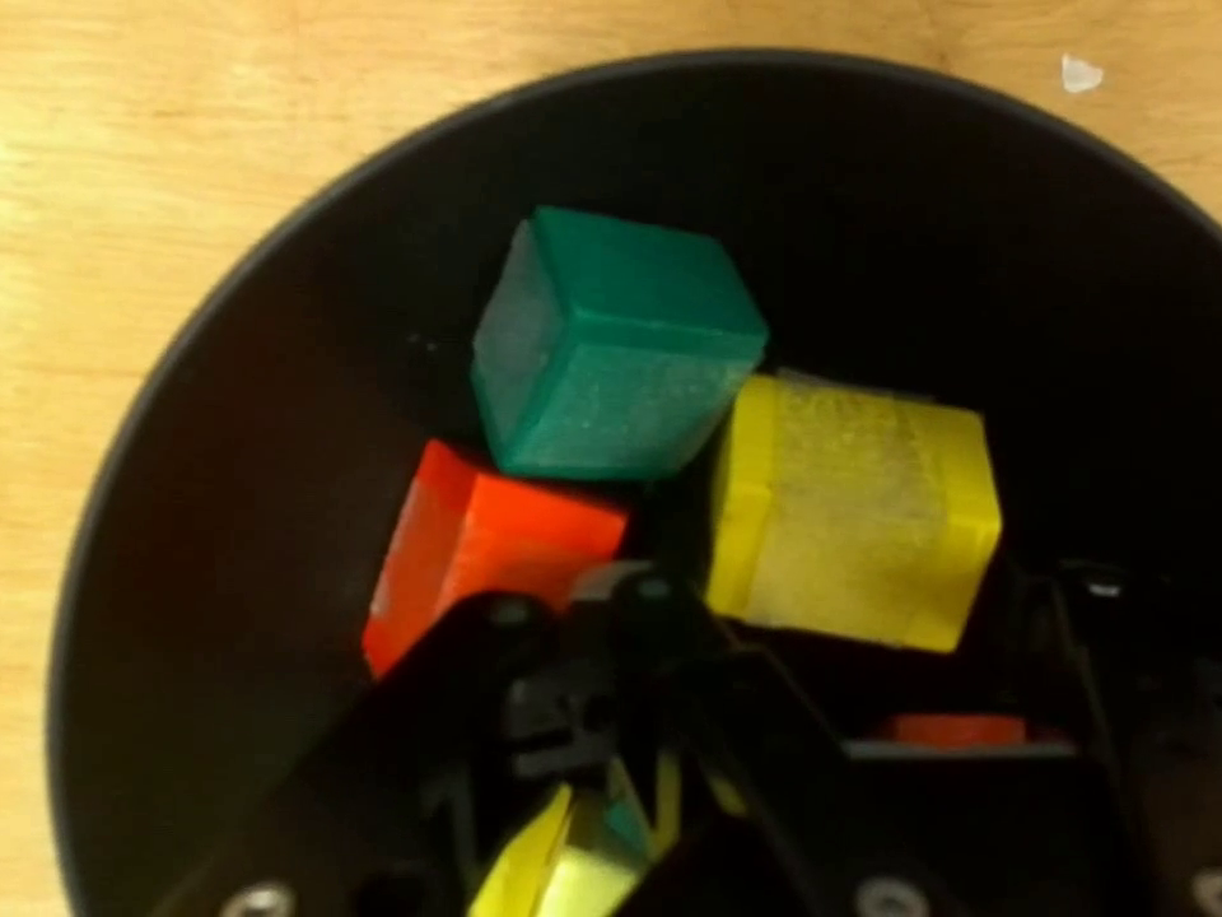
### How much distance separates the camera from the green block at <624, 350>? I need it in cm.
About 12.5 cm from the camera.

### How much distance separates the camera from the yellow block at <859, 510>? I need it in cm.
About 13.6 cm from the camera.

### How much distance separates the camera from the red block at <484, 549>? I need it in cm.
About 13.6 cm from the camera.

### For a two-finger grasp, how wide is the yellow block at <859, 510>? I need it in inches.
Close to 1.7 in.

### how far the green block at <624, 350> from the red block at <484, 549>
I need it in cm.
Approximately 3.6 cm.

